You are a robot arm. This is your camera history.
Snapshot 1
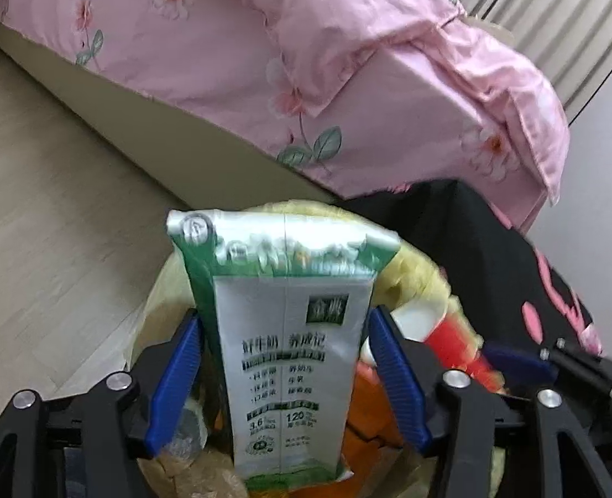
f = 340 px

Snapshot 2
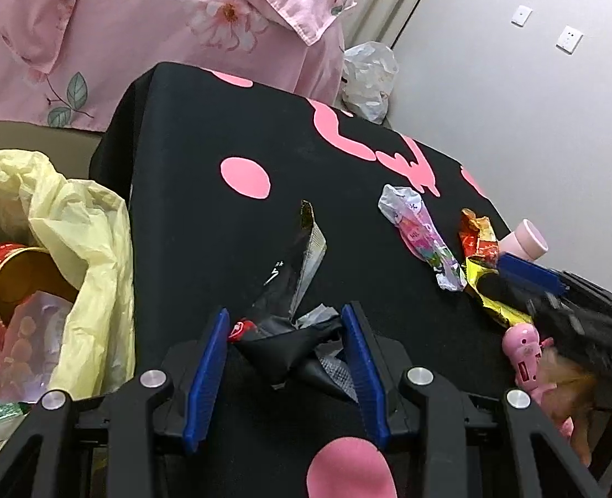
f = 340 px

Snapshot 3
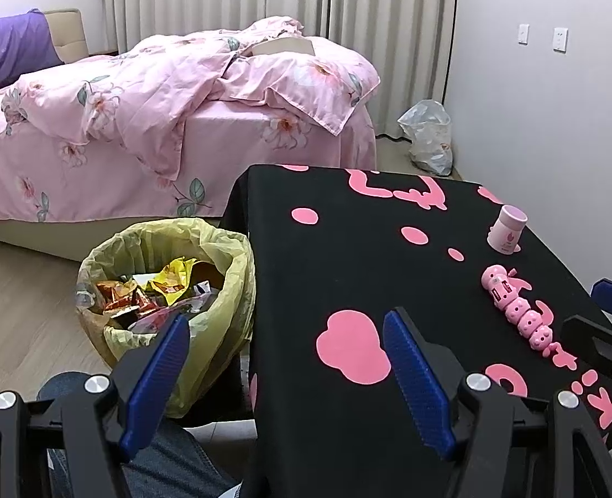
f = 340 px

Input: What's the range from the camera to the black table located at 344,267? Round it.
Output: By my estimate, the black table located at 344,267 is 16 in from the camera.
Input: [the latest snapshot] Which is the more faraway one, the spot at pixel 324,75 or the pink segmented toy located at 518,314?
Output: Of the spot at pixel 324,75 and the pink segmented toy located at 518,314, the more remote from the camera is the spot at pixel 324,75.
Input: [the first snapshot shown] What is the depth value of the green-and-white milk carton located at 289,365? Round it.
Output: The camera depth at the green-and-white milk carton located at 289,365 is 4 in.
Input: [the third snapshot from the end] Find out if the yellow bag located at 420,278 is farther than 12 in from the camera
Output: Nope.
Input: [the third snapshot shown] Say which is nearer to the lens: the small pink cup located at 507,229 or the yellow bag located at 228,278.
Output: From the camera's viewpoint, the closer of the small pink cup located at 507,229 and the yellow bag located at 228,278 is the yellow bag.
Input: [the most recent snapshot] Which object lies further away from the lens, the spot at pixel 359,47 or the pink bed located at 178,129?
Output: Depth comparison of the spot at pixel 359,47 and the pink bed located at 178,129: the farther is the spot at pixel 359,47.
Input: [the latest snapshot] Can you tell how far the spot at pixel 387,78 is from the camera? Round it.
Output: The spot at pixel 387,78 lies at roughly 85 in from the camera.
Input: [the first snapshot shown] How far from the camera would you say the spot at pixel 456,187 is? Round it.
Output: The depth of the spot at pixel 456,187 is 15 in.
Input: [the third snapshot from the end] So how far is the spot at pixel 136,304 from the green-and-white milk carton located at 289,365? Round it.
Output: The segment joining the spot at pixel 136,304 and the green-and-white milk carton located at 289,365 has a length of 24 in.
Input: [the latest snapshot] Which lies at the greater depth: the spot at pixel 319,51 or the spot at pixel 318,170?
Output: In terms of distance to the camera, between the spot at pixel 319,51 and the spot at pixel 318,170 the larger belongs to the spot at pixel 319,51.
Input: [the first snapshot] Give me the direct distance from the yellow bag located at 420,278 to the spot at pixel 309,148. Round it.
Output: Measured in 3D, the distance from the yellow bag located at 420,278 to the spot at pixel 309,148 is 15 in.
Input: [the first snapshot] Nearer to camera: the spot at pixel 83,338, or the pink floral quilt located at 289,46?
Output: From the camera's viewpoint, the closer of the spot at pixel 83,338 and the pink floral quilt located at 289,46 is the pink floral quilt located at 289,46.
